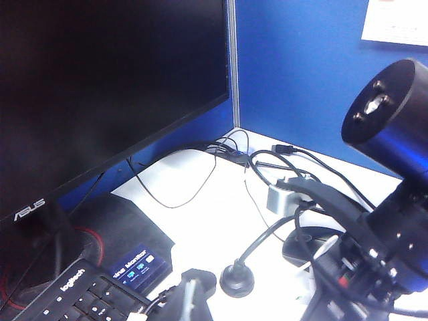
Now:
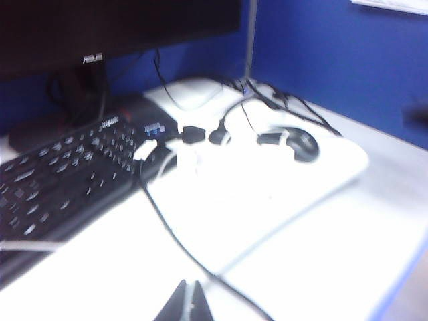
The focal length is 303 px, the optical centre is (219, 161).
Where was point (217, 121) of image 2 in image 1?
[220, 223]
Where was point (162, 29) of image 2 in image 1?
[128, 131]
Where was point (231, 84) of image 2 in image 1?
[222, 149]
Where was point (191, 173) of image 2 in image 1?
out of view
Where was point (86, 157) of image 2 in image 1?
out of view
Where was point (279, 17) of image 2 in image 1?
[266, 61]
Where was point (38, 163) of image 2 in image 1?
out of view
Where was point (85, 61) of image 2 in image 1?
[18, 218]
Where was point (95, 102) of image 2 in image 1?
[48, 246]
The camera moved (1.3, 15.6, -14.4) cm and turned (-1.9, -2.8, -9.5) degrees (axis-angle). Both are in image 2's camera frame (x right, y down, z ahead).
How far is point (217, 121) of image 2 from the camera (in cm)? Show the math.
Same point in image 1: (220, 223)
Lens distortion: small
With the camera's turn undone = (220, 223) rotated by (1.9, 2.8, 9.5) degrees = (225, 213)
Parallax in y = 213 - 121 = 92 px
Pixels from centre = 213 - 161 = 52 px
Depth = (focal length * move down - pixels from centre * move ahead) / parallax = (303 * 15.6 - 52 * (-14.4)) / 92 = (4726.8 - (-748.8)) / 92 = 5475.6 / 92 = 59.5 cm
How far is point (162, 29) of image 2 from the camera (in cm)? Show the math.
Same point in image 1: (128, 131)
Lens distortion: small
With the camera's turn undone = (128, 131) rotated by (1.9, 2.8, 9.5) degrees = (150, 108)
Parallax in y = 108 - 29 = 79 px
Pixels from centre = 108 - 161 = -53 px
Depth = (focal length * move down - pixels from centre * move ahead) / parallax = (303 * 15.6 - (-53) * (-14.4)) / 79 = (4726.8 - 763.2) / 79 = 3963.6 / 79 = 50.2 cm
